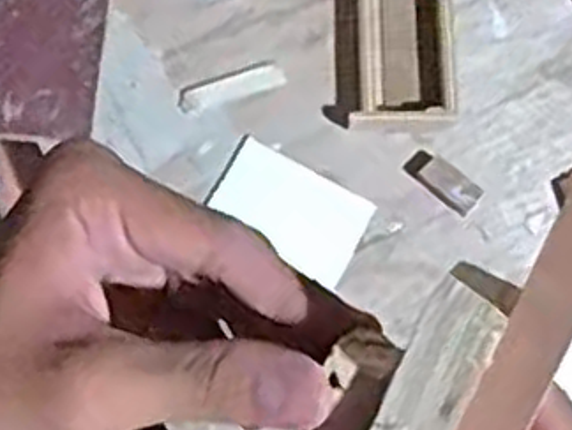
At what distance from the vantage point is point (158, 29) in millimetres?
776

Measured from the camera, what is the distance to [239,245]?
28.0 cm

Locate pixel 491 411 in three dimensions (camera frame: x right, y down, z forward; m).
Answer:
(0.049, 0.046, 0.256)

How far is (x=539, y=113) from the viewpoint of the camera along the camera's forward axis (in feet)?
2.528

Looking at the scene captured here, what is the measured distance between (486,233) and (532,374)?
0.512 m

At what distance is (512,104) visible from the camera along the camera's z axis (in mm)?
775

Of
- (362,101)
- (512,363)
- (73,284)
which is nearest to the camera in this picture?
(512,363)

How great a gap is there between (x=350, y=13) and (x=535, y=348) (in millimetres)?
551

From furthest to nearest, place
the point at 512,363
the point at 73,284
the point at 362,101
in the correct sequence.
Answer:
the point at 362,101 > the point at 73,284 > the point at 512,363

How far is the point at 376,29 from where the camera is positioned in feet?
2.512

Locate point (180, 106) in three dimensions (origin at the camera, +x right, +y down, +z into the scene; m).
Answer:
(-0.078, -0.080, 0.770)

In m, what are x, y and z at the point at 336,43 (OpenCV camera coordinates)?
(0.037, -0.127, 0.769)

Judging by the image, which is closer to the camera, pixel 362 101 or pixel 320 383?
pixel 320 383

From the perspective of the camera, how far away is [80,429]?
0.862 ft

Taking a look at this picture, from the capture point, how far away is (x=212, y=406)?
26.5 centimetres

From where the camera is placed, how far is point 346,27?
2.525 feet

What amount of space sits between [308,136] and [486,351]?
1.749 feet

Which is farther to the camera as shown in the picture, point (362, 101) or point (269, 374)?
point (362, 101)

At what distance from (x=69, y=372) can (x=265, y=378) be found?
1.89 inches

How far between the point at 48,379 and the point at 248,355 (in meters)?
0.049

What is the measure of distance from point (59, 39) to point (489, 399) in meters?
0.569

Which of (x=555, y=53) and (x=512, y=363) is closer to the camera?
(x=512, y=363)

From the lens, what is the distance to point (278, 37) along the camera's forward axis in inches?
30.57
